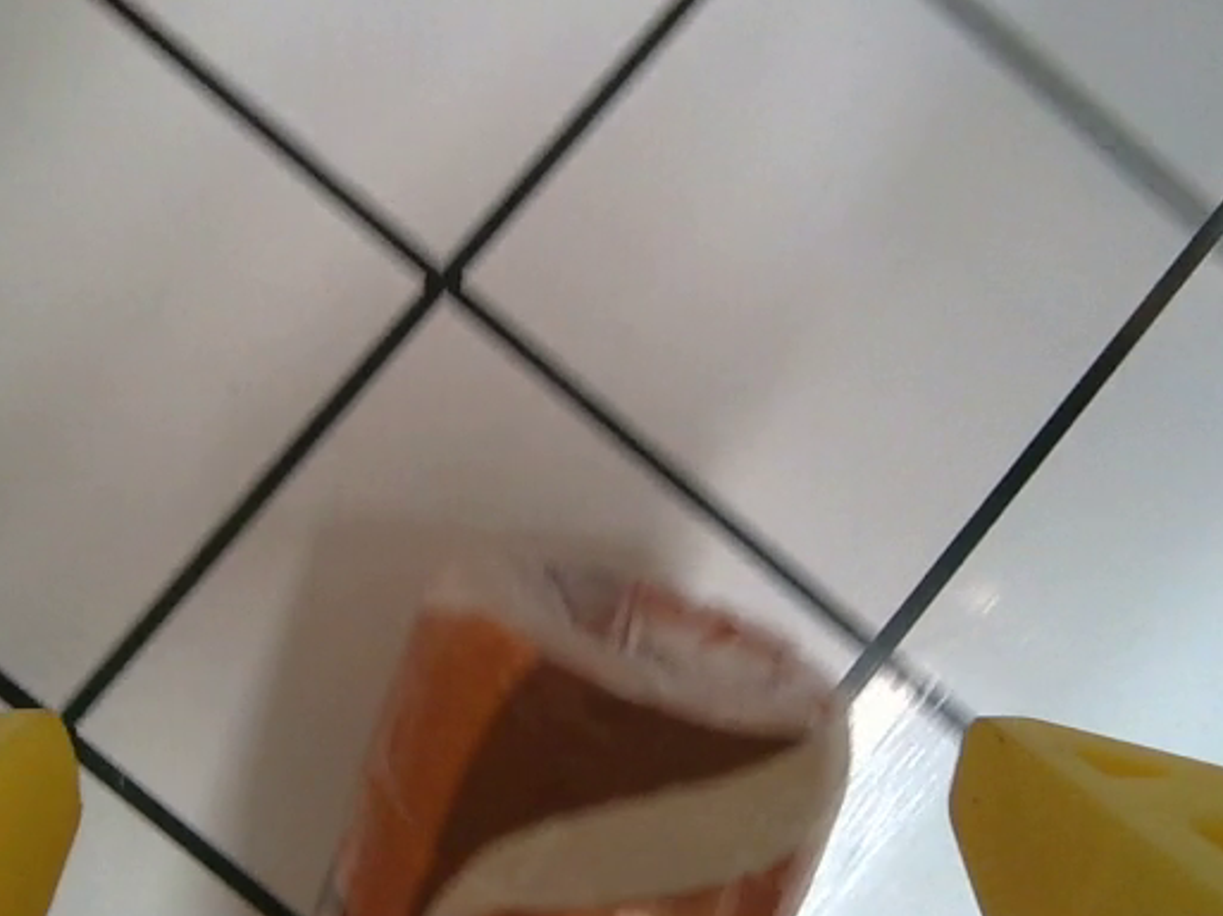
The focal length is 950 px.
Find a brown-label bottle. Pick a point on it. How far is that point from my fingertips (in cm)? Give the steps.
Where the fingertips would meet: pixel (514, 761), depth ≈ 9.4 cm
Brown-label bottle: pixel (578, 795), depth ≈ 9.9 cm
Ahead = object depth - fingertip depth = 9.9 - 9.4 = 0.5 cm
Right of the fingertips ≈ 0.7 cm
Down from the fingertips ≈ 0.5 cm
Distance = √(ahead² + right² + down²) = √(0.5² + 0.7² + 0.5²) = 1.0 cm
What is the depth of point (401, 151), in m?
0.163
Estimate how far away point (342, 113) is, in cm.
16.2
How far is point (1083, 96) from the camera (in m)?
0.170
